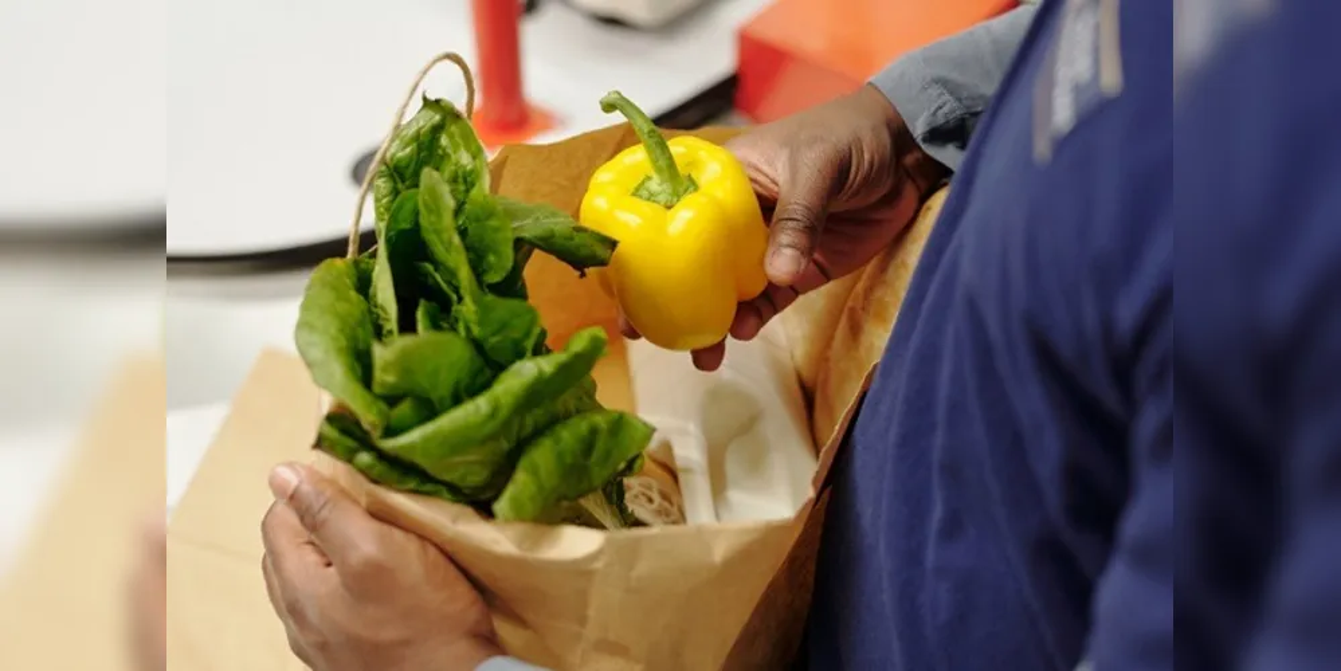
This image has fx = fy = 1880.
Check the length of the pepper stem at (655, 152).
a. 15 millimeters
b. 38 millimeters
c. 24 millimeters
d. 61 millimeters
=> d. 61 millimeters
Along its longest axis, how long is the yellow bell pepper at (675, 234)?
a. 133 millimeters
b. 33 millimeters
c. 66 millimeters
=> a. 133 millimeters
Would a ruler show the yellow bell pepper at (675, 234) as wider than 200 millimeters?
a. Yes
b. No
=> b. No
